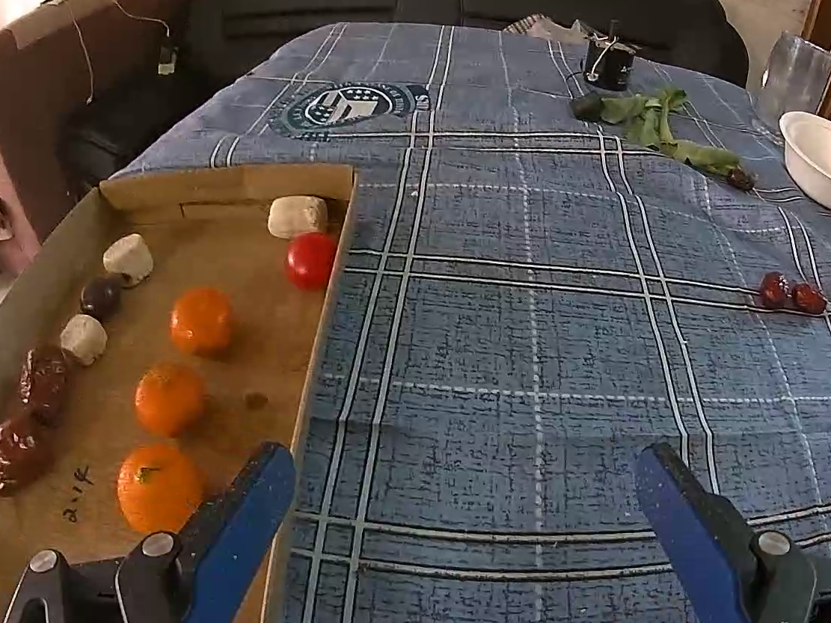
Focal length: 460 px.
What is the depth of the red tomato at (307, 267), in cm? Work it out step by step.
Physical size ≈ 3.0 cm
Edges: (303, 289), (316, 232)
Size in the image = √((316 - 303)² + (289 - 232)²) = 58 px
Depth = focal length · physical size / size in the image = 460 · 3.0 / 58 = 23.8 cm
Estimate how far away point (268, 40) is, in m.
1.177
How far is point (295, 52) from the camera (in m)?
0.503
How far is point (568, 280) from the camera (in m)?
0.263
